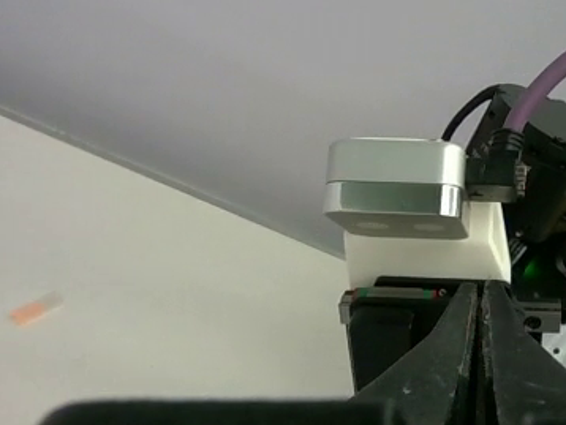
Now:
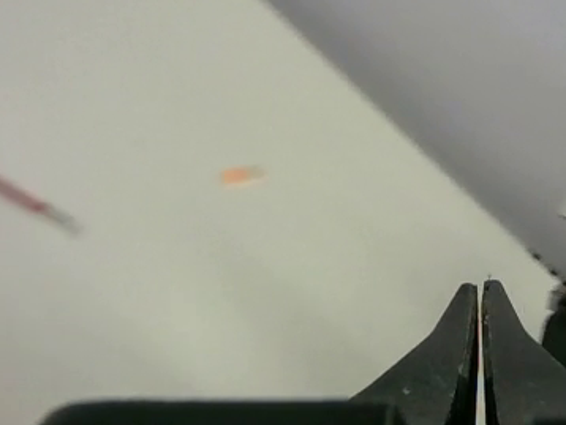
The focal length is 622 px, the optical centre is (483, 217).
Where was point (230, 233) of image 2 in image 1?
[37, 373]
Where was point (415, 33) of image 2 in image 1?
[187, 104]
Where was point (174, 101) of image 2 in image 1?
out of view
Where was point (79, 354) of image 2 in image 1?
out of view
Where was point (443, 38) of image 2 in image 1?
[217, 100]
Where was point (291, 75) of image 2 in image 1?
[68, 188]
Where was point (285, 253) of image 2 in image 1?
[108, 370]
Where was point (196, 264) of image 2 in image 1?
[4, 420]
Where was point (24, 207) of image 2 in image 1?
out of view
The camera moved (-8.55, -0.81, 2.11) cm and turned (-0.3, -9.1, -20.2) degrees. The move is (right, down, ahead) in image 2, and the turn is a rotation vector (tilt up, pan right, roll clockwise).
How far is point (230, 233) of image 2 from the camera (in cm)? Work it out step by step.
Match in image 1: (37, 373)
Lens distortion: too large to triangulate
Estimated depth ≈ 53.8 cm
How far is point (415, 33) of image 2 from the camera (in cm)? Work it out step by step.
Match in image 1: (187, 104)
Lens distortion: small
Without the rotation = (187, 104) rotated by (0.3, 9.1, 20.2) degrees = (352, 33)
Shift in x = 352 − 415 = -63 px
Pixels from centre = 352 − 483 = -131 px
Depth = (focal length × move right − pixels from centre × move ahead) ÷ shift = (622 × (-8.55) − (-131) × 2.11) ÷ (-63) = (-5318.1 − (-276.41)) ÷ (-63) = -5041.69 ÷ (-63) = 80.0 cm
